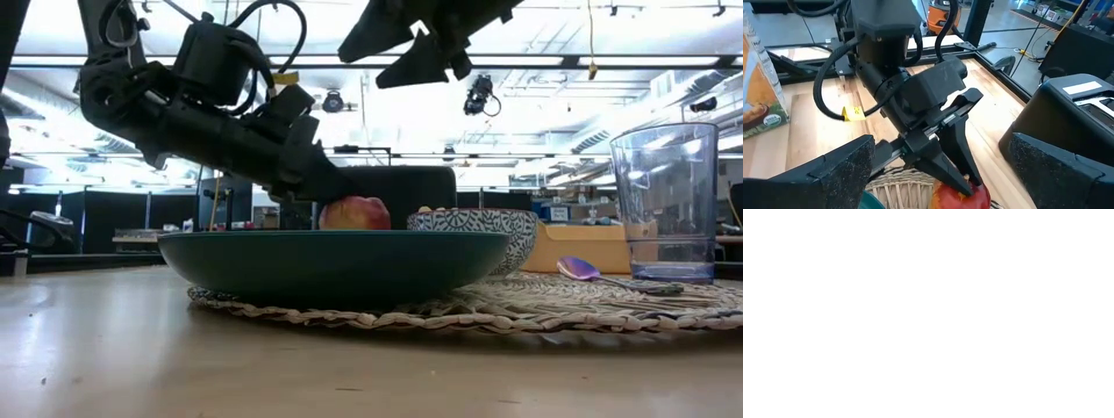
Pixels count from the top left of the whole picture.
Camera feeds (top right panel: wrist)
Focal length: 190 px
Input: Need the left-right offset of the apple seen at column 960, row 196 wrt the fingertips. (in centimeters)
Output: Right: 2.5 centimeters
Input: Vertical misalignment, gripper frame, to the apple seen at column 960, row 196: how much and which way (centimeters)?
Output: Down: 10.5 centimeters
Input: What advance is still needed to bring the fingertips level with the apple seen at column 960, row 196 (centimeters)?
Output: 5.8 centimeters
